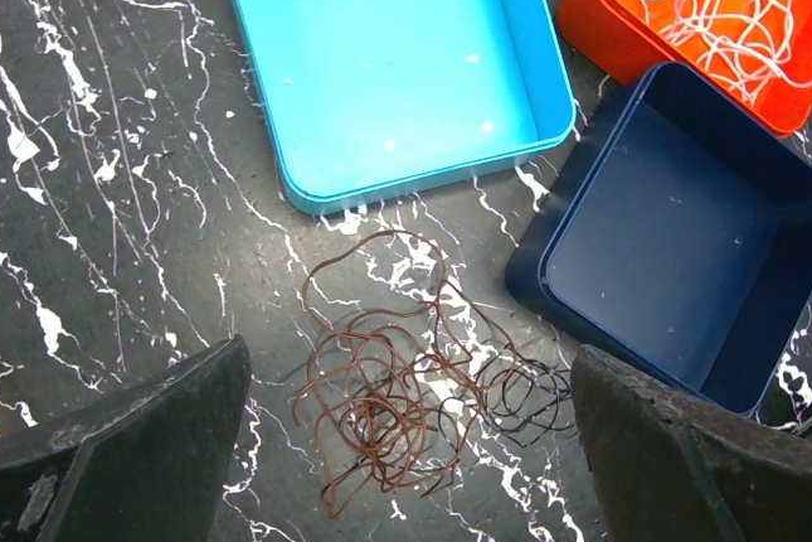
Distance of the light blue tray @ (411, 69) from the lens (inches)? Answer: 14.7 inches
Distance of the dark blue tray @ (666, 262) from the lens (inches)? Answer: 16.3 inches
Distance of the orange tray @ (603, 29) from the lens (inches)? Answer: 14.6 inches
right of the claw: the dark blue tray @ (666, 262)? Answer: yes
